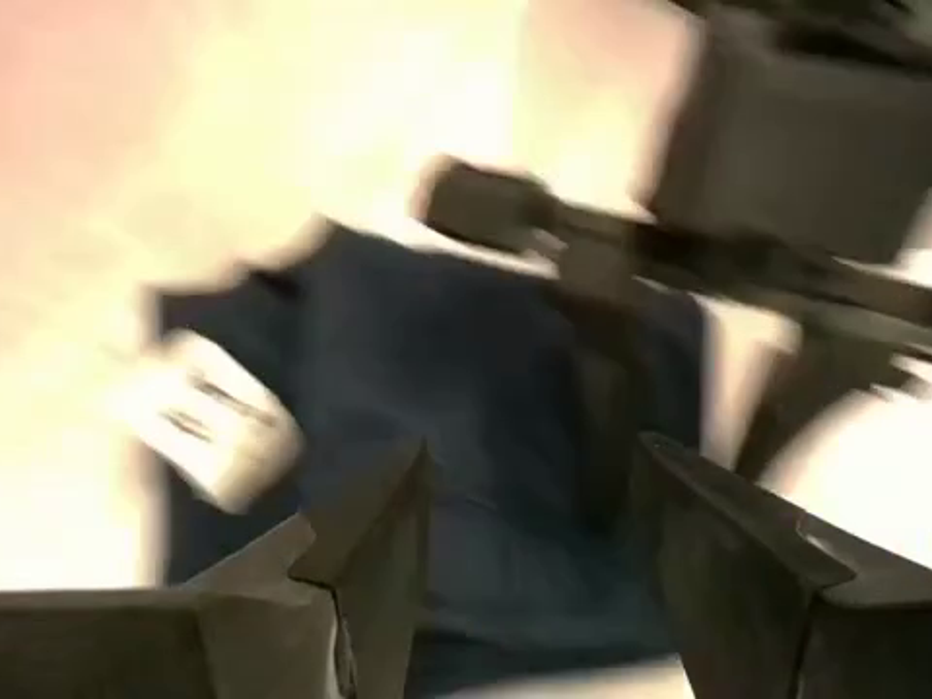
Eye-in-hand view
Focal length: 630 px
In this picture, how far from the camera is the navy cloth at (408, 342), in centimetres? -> 25.5cm
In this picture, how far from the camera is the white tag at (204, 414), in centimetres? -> 21.9cm
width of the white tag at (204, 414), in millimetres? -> 40mm
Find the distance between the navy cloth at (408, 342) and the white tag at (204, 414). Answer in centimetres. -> 8.1cm
